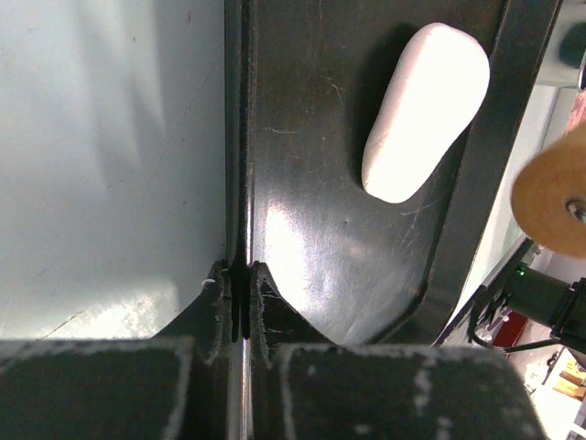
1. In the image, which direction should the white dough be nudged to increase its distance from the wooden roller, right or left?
Left.
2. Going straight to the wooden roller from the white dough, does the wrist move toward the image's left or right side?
Right.
